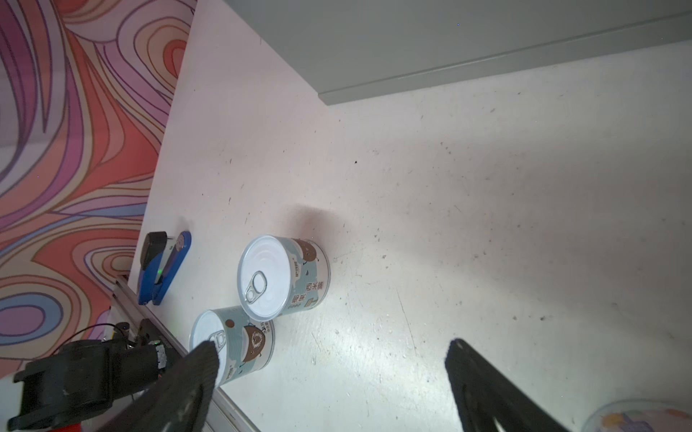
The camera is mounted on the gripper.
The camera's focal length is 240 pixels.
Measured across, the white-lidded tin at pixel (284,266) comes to 0.09m.
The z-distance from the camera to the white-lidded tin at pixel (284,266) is 0.22m.
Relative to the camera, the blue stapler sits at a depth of 0.41m.
